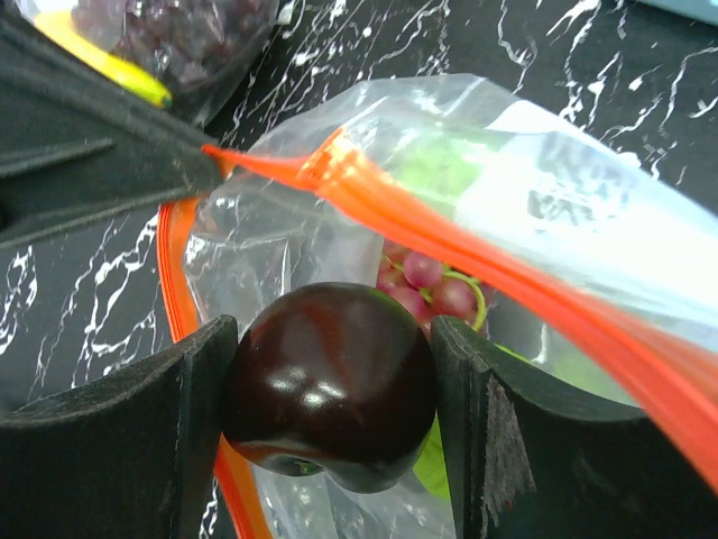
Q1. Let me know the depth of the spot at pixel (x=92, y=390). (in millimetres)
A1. 84 millimetres

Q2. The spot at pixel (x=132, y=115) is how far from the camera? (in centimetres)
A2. 13.9 centimetres

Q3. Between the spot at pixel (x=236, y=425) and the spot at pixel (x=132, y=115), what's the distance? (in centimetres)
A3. 10.1 centimetres

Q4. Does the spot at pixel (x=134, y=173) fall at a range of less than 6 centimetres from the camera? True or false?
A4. false

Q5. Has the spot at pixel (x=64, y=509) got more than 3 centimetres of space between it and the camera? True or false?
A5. true

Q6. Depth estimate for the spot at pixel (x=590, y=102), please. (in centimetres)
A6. 26.9 centimetres

